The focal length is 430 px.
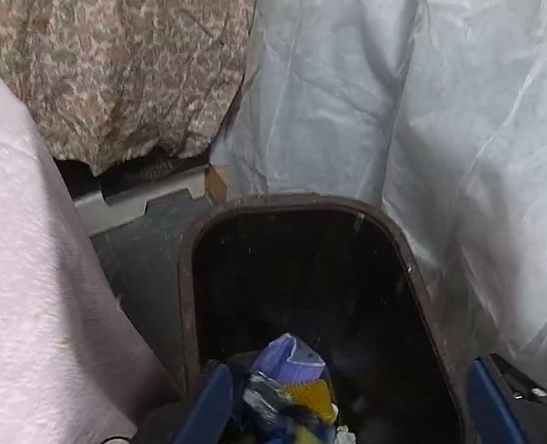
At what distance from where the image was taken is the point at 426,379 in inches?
13.12

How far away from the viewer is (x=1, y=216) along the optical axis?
0.163 metres

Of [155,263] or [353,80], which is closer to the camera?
[353,80]

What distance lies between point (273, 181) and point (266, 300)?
191mm

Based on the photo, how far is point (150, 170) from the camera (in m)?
0.998

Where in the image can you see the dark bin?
[203, 316]

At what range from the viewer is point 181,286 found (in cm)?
33.6

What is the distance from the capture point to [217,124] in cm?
91.4

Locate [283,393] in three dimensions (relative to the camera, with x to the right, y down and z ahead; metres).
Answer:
(0.008, 0.218, 0.514)

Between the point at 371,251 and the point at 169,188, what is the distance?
2.445ft

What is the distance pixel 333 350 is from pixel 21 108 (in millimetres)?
475

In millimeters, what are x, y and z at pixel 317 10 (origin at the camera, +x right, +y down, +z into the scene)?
(43, -253, 462)

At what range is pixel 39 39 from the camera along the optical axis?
59.1 centimetres

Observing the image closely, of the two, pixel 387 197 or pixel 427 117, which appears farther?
pixel 387 197

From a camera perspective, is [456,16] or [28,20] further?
[28,20]

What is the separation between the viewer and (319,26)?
0.467 meters

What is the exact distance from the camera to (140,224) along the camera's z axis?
1047 millimetres

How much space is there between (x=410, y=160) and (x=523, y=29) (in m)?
0.172
